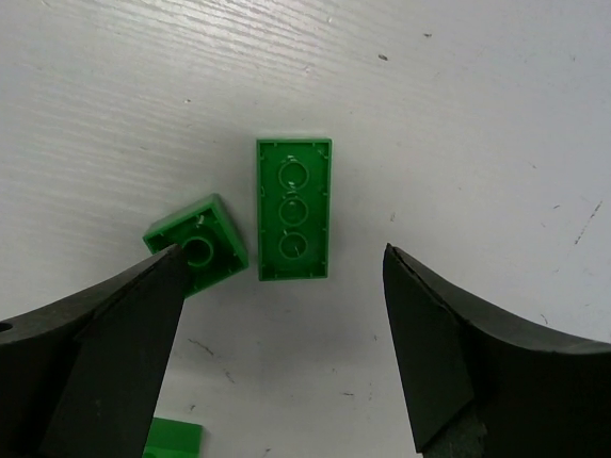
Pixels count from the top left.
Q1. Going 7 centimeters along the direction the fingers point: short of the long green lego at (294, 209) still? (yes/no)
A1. No

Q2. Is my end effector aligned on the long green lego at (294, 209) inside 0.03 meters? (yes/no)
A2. Yes

